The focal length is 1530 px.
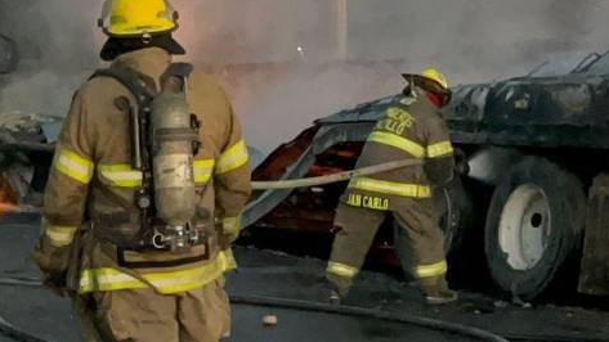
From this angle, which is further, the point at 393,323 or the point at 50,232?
the point at 393,323

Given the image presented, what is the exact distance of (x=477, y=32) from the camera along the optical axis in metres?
25.8

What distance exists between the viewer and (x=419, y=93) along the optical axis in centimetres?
1063

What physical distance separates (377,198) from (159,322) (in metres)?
5.12

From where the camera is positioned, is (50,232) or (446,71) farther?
(446,71)

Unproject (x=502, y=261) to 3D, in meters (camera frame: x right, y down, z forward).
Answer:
(1.42, 0.65, 11.13)

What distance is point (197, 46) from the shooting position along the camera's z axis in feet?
82.2

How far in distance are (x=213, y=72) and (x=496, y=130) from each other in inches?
476

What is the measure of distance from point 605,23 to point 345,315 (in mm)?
9585

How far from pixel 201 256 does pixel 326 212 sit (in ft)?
25.7

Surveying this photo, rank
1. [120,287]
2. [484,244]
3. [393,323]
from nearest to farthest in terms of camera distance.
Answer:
[120,287] < [393,323] < [484,244]

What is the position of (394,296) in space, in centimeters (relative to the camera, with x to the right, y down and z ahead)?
(64, 90, 1110)

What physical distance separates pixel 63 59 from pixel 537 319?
11.0 meters

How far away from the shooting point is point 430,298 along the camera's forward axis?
416 inches

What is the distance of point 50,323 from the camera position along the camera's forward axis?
9.40 metres

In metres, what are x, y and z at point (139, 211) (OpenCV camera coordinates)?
(-0.59, 0.15, 5.48)

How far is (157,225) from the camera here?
17.8 feet

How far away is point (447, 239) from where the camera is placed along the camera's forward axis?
1174 cm

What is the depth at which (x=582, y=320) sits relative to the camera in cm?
1000

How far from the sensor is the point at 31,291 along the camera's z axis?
424 inches

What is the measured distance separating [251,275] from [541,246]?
2.37 m

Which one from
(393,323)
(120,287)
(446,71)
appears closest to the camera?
(120,287)

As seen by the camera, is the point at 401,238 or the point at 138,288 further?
the point at 401,238
